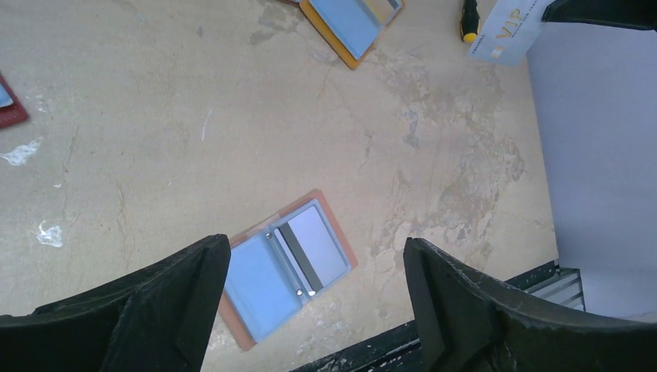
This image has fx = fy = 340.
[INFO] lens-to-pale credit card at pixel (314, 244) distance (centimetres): 38
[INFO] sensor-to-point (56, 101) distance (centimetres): 28
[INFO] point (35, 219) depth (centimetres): 27
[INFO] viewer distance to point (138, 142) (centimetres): 31
